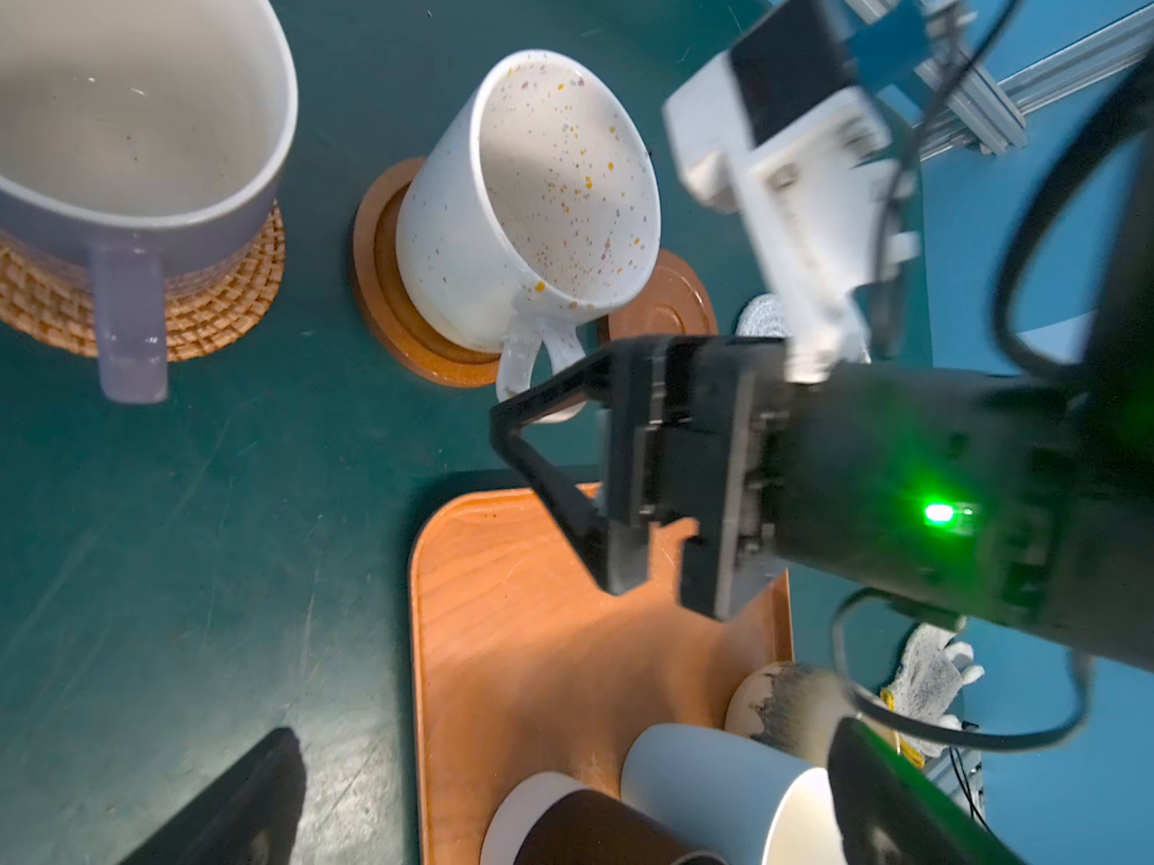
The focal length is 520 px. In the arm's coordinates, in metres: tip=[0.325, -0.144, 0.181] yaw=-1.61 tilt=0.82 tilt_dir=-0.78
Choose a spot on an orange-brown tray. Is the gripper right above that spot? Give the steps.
Orange-brown tray: at (550, 668)
Where the gripper would land: (330, 602)
Offset right in the picture ~ 0.116 m
Offset up in the picture ~ -0.045 m
Picture right, in the arm's axes = (cos(yaw), sin(yaw)) = (cos(-1.61), sin(-1.61)) = (-0.039, -0.999)
Picture up, in the arm's axes = (-sin(yaw), cos(yaw)) = (0.999, -0.039)
Move = offset right * picture right + offset up * picture up = 0.116 * (-0.039, -0.999) + (-0.045) * (0.999, -0.039) = (-0.049, -0.114) m
Goal = tip + move = (0.325, -0.144) + (-0.049, -0.114) = (0.276, -0.258) m
Distance to move = sqrt((-0.049)**2 + (-0.114)**2) = 0.124 m
Lined up (within 0.02 m)? 0.124 >= 0.02, so no
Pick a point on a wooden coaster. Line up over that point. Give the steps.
Wooden coaster: at (425, 350)
Where the gripper would land: (330, 602)
Offset right in the picture ~ 0.035 m
Offset up in the picture ~ 0.106 m
Picture right, in the arm's axes = (cos(yaw), sin(yaw)) = (cos(-1.61), sin(-1.61)) = (-0.039, -0.999)
Picture up, in the arm's axes = (-sin(yaw), cos(yaw)) = (0.999, -0.039)
Move = offset right * picture right + offset up * picture up = 0.035 * (-0.039, -0.999) + 0.106 * (0.999, -0.039) = (0.105, -0.039) m
Goal = tip + move = (0.325, -0.144) + (0.105, -0.039) = (0.430, -0.183) m
Distance to move = sqrt(0.105**2 + (-0.039)**2) = 0.112 m
Lined up before moving (within 0.02 m)? 0.112 >= 0.02, so no
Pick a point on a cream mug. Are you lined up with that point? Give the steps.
Cream mug: at (77, 65)
Where the gripper would land: (330, 602)
Offset right in the picture ~ -0.091 m
Offset up in the picture ~ 0.177 m
Picture right, in the arm's axes = (cos(yaw), sin(yaw)) = (cos(-1.61), sin(-1.61)) = (-0.039, -0.999)
Picture up, in the arm's axes = (-sin(yaw), cos(yaw)) = (0.999, -0.039)
Move = offset right * picture right + offset up * picture up = -0.091 * (-0.039, -0.999) + 0.177 * (0.999, -0.039) = (0.180, 0.084) m
Goal = tip + move = (0.325, -0.144) + (0.180, 0.084) = (0.505, -0.060) m
Distance to move = sqrt(0.180**2 + 0.084**2) = 0.199 m
Lined up (within 0.02 m)? 0.199 >= 0.02, so no
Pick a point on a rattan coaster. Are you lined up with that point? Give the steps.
Rattan coaster: at (36, 302)
Where the gripper would land: (330, 602)
Offset right in the picture ~ -0.098 m
Offset up in the picture ~ 0.103 m
Picture right, in the arm's axes = (cos(yaw), sin(yaw)) = (cos(-1.61), sin(-1.61)) = (-0.039, -0.999)
Picture up, in the arm's axes = (-sin(yaw), cos(yaw)) = (0.999, -0.039)
Move = offset right * picture right + offset up * picture up = -0.098 * (-0.039, -0.999) + 0.103 * (0.999, -0.039) = (0.107, 0.094) m
Goal = tip + move = (0.325, -0.144) + (0.107, 0.094) = (0.432, -0.050) m
Distance to move = sqrt(0.107**2 + 0.094**2) = 0.142 m
Lined up (within 0.02 m)? 0.142 >= 0.02, so no
